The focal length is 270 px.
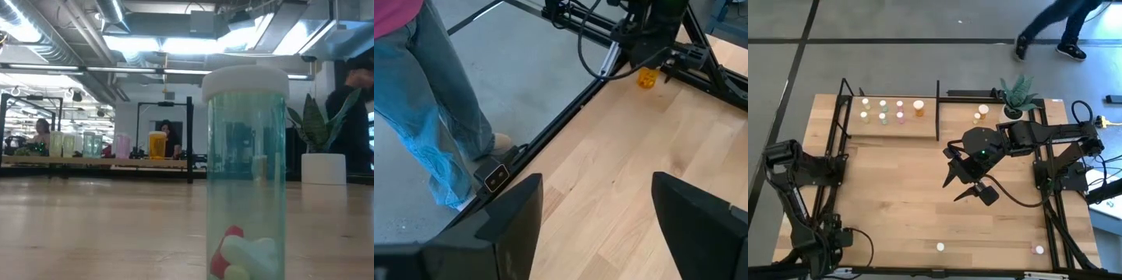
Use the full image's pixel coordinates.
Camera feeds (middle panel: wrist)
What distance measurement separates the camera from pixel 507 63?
1845 mm

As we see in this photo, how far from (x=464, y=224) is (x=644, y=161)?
0.454 metres

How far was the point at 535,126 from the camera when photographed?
59.88 inches

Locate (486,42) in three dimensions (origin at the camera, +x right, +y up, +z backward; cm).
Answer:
(-54.6, 71.3, -197.7)

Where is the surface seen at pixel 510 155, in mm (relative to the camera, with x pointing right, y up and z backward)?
(-87, -27, -471)

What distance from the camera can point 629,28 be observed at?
0.486m

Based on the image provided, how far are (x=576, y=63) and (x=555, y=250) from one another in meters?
1.533

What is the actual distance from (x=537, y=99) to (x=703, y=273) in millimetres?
1607

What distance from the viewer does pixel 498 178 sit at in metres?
0.455

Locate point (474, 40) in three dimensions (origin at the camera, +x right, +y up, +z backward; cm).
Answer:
(-63.5, 73.7, -199.6)

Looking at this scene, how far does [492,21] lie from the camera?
6.933ft

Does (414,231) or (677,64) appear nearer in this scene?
(677,64)

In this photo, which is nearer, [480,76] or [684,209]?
[684,209]

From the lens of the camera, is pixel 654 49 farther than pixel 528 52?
No

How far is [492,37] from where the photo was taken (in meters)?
2.007

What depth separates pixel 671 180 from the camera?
9.3 cm

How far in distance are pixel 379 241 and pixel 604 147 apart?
1269mm

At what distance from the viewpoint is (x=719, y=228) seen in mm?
64

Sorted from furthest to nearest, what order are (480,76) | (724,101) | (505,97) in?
(480,76) → (505,97) → (724,101)

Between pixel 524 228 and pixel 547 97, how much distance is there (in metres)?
1.586

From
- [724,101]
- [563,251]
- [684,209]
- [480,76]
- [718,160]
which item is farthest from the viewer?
[480,76]

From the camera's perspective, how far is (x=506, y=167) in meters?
0.462

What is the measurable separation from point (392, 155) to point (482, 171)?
1.342m
